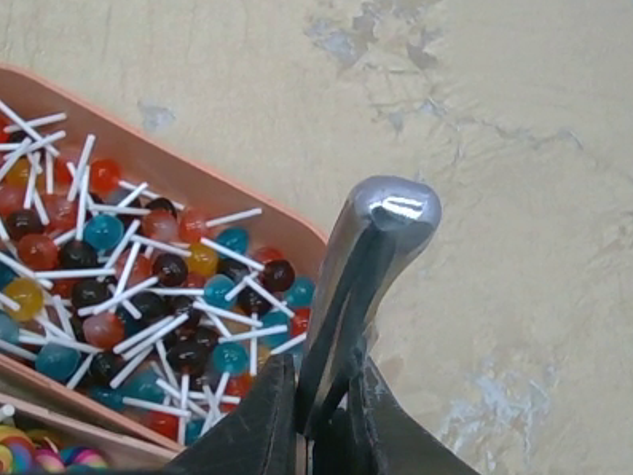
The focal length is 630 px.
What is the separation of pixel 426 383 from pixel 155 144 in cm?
15.6

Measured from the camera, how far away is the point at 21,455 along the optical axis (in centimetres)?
19.6

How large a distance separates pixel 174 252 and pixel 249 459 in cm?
17.5

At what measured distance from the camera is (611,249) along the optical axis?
34.2 cm

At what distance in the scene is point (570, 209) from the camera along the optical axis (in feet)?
1.135

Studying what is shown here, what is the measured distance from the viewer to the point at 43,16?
0.313 metres

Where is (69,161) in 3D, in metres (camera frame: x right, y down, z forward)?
(-0.101, -0.031, 0.261)

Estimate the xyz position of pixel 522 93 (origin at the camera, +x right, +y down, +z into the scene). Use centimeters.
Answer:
(12.1, -8.4, 37.4)

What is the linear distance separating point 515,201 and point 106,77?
217 mm

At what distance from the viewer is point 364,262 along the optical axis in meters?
0.100

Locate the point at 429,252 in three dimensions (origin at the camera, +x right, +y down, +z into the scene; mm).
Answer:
(56, 8, 311)

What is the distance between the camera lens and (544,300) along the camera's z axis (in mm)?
316

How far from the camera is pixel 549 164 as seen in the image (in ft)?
1.168

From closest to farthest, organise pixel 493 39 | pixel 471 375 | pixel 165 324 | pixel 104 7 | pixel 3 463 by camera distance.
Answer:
pixel 3 463, pixel 165 324, pixel 471 375, pixel 104 7, pixel 493 39

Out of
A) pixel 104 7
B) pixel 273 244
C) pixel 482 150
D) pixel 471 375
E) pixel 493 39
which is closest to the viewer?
pixel 273 244

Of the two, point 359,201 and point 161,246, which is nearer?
point 359,201

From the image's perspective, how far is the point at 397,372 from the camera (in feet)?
0.919

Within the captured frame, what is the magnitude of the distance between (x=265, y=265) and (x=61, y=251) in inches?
3.10

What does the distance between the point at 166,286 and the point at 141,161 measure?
52mm

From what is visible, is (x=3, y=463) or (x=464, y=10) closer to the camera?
(x=3, y=463)

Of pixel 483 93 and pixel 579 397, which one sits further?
pixel 483 93

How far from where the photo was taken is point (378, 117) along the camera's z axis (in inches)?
13.35

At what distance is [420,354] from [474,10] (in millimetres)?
225
